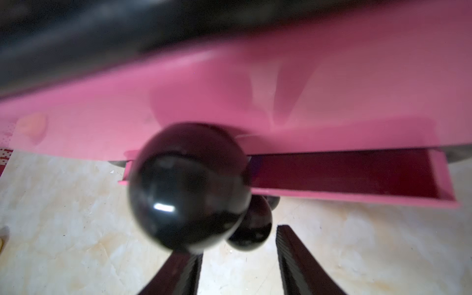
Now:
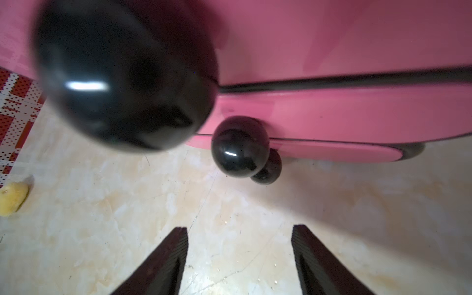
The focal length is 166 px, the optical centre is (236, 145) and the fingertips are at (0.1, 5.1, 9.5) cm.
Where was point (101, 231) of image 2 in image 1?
[96, 279]
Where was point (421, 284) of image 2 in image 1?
[409, 284]
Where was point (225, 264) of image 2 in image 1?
[235, 293]
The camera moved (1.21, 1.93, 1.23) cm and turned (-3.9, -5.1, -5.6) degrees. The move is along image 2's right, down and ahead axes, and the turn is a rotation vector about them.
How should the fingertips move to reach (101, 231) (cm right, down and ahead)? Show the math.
Match in image 1: (96, 279)
Lens distortion: small
Corrected for the turn = (96, 279) rotated by (3.9, 5.1, 5.6) degrees = (115, 241)
Parallax in x = 115 - 101 = 14 px
Pixels from centre = 115 - 236 = -121 px
Depth = (focal length * move right - pixels from centre * move ahead) / parallax = (166 * 1.21 - (-121) * 1.23) / 14 = (200.86 - (-148.83)) / 14 = 349.69 / 14 = 25.0 cm
Right of the camera ~ -20.4 cm
Down from the camera ~ 12.1 cm
From the fingertips = (right, down, depth) - fingertips = (-20.4, 12.1, 25.0) - (0.1, 5.1, 9.5) = (-20.5, 7.0, 15.5) cm
Would closing now pinch that exact spot? no
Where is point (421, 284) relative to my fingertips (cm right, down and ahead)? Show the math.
Match in image 1: (409, 284)
Lens distortion: small
Corrected for the turn = (409, 284) rotated by (3.9, 5.1, 5.6) degrees = (416, 295)
Parallax in y = 295 - 284 = 11 px
Pixels from centre = 295 - 145 = 150 px
Depth = (focal length * move down - pixels from centre * move ahead) / parallax = (166 * 1.93 - 150 * 1.23) / 11 = (320.38 - 184.5) / 11 = 135.88 / 11 = 12.4 cm
Right of the camera ~ 13.9 cm
Down from the camera ~ 9.7 cm
From the fingertips = (right, down, depth) - fingertips = (13.9, 9.7, 12.4) - (0.1, 5.1, 9.5) = (13.8, 4.6, 2.9) cm
Would closing now pinch that exact spot? no
